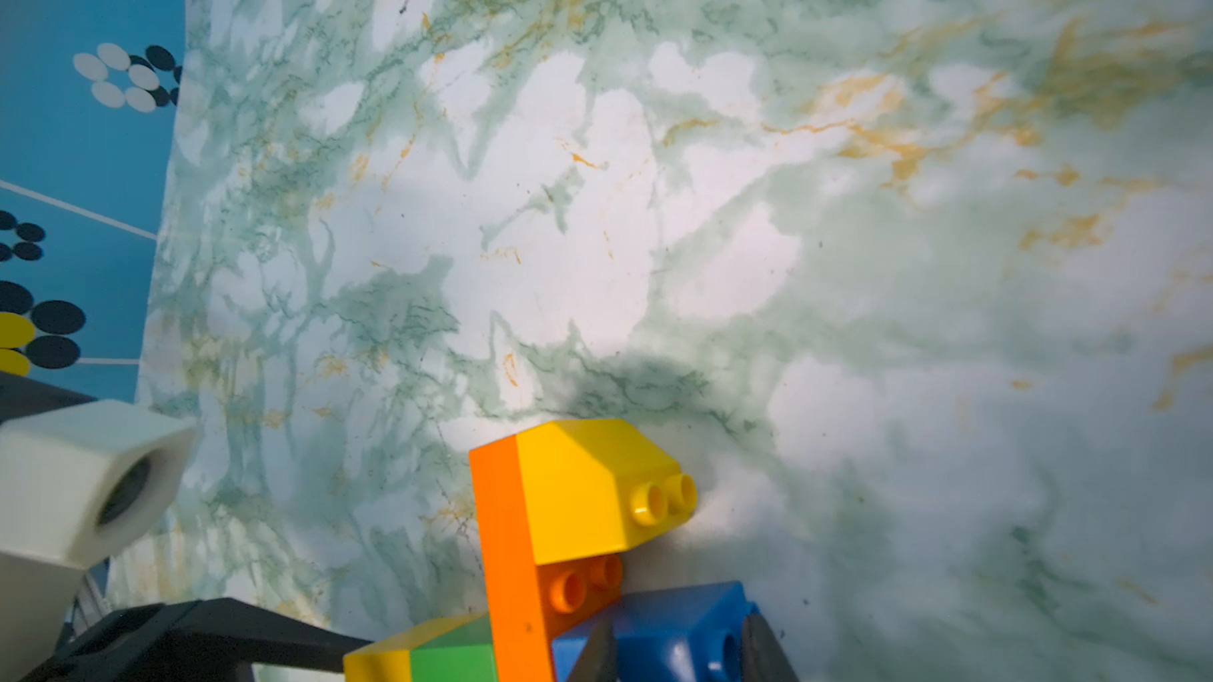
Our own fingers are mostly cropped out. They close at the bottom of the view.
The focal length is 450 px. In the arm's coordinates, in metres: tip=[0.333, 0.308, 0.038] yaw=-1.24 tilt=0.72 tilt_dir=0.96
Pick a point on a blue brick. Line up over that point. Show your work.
Blue brick: at (671, 658)
Spot straight below the gripper: (667, 646)
Offset right in the picture ≈ 0.005 m
Offset up in the picture ≈ 0.002 m
Picture right, in the arm's axes = (cos(yaw), sin(yaw)) = (cos(-1.24), sin(-1.24)) = (0.325, -0.946)
Picture up, in the arm's axes = (-sin(yaw), cos(yaw)) = (0.946, 0.325)
Move = offset right × picture right + offset up × picture up = 0.005 × (0.325, -0.946) + 0.002 × (0.946, 0.325) = (0.004, -0.004) m
Target = tip + move = (0.333, 0.308) + (0.004, -0.004) = (0.337, 0.304) m
Distance to move = √(0.004² + (-0.004)²) = 0.006 m
Already lined up (within 0.02 m)? 0.006 < 0.02, so yes
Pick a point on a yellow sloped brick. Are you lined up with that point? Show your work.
Yellow sloped brick: at (588, 485)
Spot straight below the gripper: (667, 646)
Offset right in the picture ≈ -0.016 m
Offset up in the picture ≈ 0.032 m
Picture right, in the arm's axes = (cos(yaw), sin(yaw)) = (cos(-1.24), sin(-1.24)) = (0.325, -0.946)
Picture up, in the arm's axes = (-sin(yaw), cos(yaw)) = (0.946, 0.325)
Move = offset right × picture right + offset up × picture up = -0.016 × (0.325, -0.946) + 0.032 × (0.946, 0.325) = (0.025, 0.026) m
Target = tip + move = (0.333, 0.308) + (0.025, 0.026) = (0.358, 0.334) m
Distance to move = √(0.025² + 0.026²) = 0.036 m
Lined up (within 0.02 m)? 0.036 ≥ 0.02, so no
